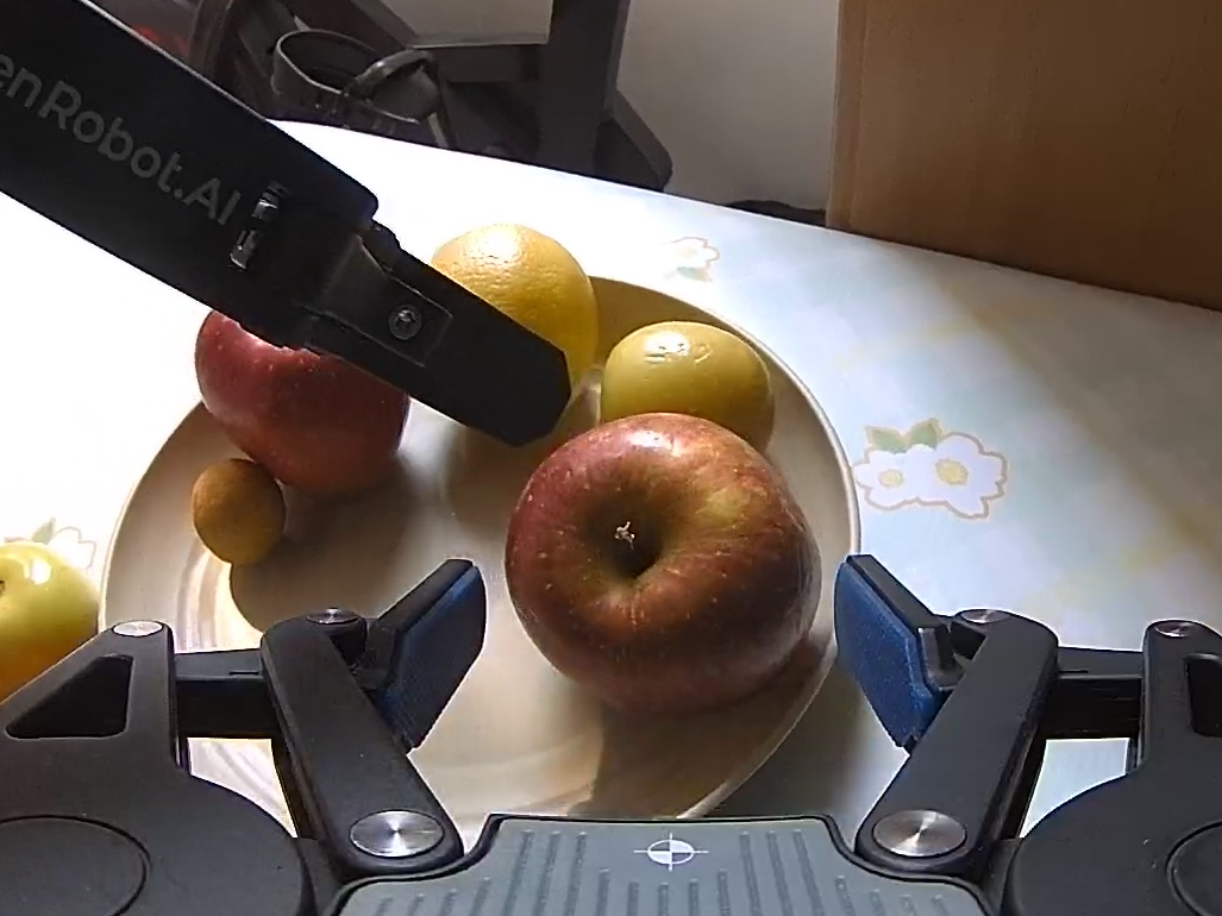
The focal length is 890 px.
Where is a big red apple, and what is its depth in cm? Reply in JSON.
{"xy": [658, 563], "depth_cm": 14.2}
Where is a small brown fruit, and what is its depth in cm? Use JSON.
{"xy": [237, 508], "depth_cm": 21.1}
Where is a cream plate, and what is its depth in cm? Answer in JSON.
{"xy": [826, 450], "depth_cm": 21.8}
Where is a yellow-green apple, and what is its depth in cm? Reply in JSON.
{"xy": [18, 618], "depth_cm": 17.0}
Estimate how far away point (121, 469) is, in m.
0.258
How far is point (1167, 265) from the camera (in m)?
0.324
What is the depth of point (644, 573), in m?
0.144
